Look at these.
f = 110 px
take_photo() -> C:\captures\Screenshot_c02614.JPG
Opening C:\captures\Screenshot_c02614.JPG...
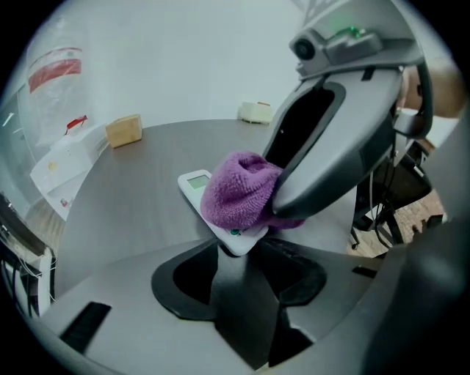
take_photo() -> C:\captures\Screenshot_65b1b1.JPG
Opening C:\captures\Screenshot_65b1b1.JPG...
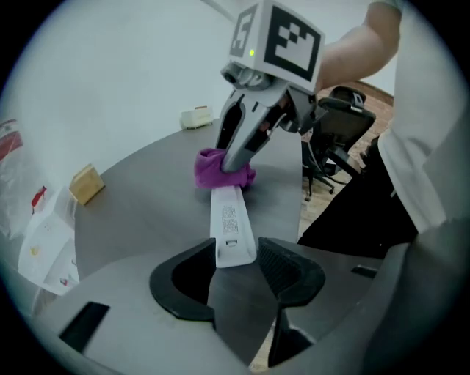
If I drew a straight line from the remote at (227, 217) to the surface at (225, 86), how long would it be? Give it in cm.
143.4 cm
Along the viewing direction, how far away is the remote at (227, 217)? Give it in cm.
12.3 cm
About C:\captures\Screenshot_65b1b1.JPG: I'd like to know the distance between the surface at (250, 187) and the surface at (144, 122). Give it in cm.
73.1 cm
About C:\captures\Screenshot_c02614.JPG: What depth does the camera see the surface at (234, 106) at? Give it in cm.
67.0 cm
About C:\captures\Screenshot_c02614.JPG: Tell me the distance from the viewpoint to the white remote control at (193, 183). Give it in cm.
15.2 cm
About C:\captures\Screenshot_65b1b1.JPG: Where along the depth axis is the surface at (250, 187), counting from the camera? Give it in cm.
20.1 cm
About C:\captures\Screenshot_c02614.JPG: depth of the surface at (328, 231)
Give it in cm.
12.3 cm
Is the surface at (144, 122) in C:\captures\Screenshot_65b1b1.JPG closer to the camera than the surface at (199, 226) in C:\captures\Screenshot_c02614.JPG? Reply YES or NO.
NO
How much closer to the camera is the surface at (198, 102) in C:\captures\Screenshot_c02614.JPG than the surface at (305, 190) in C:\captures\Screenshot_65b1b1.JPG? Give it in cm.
72.2 cm
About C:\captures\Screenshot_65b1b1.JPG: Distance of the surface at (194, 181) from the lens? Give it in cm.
22.8 cm
